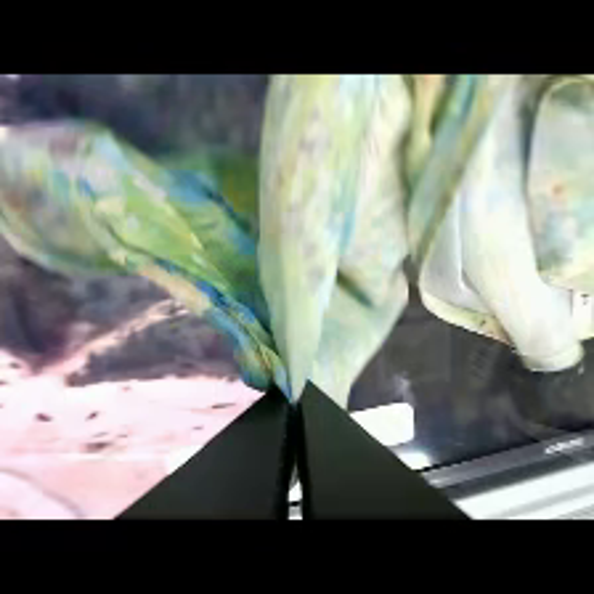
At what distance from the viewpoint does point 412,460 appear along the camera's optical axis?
0.330m

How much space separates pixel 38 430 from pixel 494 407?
226mm

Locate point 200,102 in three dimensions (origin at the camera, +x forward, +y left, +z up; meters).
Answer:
(0.240, 0.029, 0.078)

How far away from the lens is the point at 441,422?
1.078 feet

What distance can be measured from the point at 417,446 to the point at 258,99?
0.626ft

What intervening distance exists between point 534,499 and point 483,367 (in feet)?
0.320

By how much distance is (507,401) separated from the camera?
1.108 feet

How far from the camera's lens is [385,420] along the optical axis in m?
0.318

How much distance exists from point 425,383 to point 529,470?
0.093 metres

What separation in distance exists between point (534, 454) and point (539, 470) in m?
0.012

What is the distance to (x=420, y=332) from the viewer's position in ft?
1.010

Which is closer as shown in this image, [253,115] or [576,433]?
[253,115]

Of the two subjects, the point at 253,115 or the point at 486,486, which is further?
the point at 486,486

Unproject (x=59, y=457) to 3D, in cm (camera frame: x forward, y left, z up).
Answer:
(27.3, 9.3, -6.4)

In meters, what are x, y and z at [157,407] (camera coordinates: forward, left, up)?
(0.279, 0.052, -0.044)

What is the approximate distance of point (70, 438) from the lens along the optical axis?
0.891 ft

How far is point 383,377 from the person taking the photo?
31.1 cm

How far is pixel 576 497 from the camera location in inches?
14.73

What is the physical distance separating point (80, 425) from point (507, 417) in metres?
0.219

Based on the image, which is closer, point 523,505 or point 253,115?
point 253,115

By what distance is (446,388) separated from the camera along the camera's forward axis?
0.323 m
